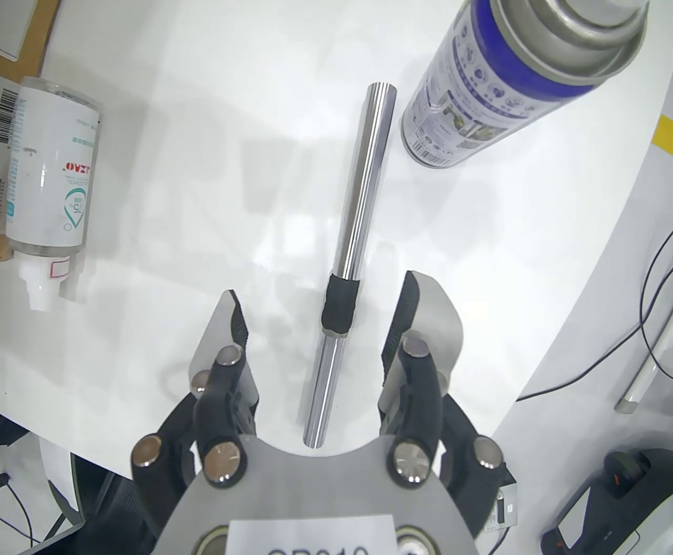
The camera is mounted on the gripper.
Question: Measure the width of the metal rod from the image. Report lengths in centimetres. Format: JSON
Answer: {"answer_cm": 1.6}

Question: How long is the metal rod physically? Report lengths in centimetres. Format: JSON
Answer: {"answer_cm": 22.9}

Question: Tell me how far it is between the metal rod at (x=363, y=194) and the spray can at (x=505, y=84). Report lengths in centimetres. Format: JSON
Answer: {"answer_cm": 8.2}

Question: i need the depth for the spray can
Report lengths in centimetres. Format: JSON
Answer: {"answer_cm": 6.2}

